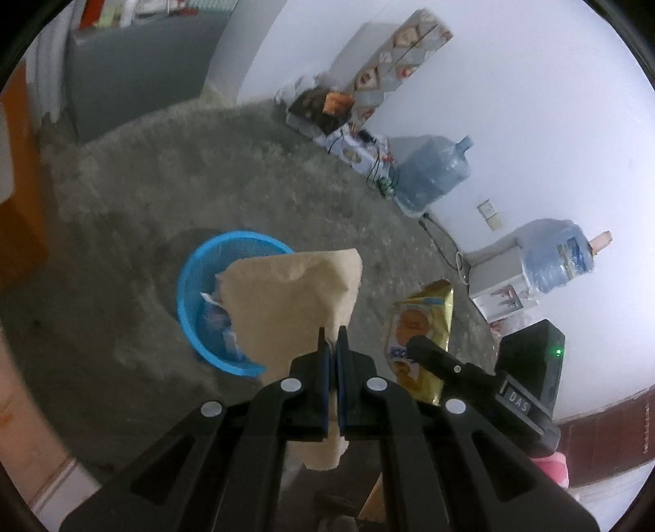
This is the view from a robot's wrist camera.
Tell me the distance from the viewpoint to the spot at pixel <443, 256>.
About 1228 millimetres.
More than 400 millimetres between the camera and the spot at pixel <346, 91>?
Yes.
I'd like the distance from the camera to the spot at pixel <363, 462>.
About 596 millimetres.
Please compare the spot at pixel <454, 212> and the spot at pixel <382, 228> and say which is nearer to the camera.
The spot at pixel <382, 228>.
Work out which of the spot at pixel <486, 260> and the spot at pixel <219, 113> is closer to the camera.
The spot at pixel <219, 113>.
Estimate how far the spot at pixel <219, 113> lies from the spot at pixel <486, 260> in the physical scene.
About 1567 millimetres.
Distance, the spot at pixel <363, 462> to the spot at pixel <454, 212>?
About 1276 millimetres.
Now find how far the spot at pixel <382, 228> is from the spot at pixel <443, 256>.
About 447 millimetres.
